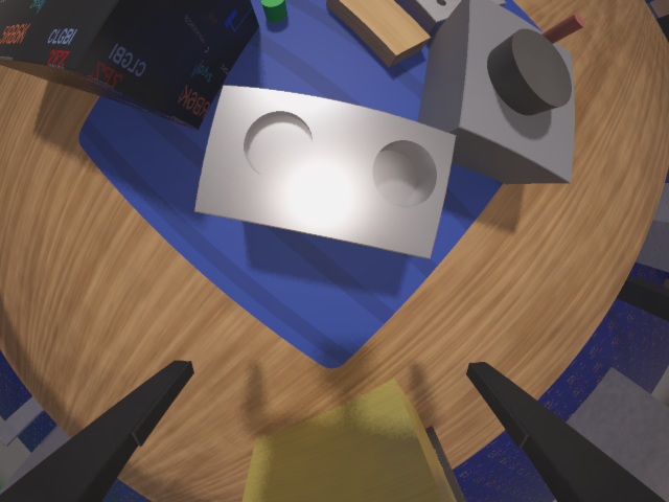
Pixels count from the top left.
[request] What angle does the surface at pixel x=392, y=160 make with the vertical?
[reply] Roughly 90°.
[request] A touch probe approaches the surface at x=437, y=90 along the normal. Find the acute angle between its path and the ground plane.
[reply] Roughly 0°.
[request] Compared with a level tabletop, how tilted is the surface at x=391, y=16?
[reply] Roughly 0°.
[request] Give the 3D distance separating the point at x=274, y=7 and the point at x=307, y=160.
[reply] Roughly 12.3 centimetres.
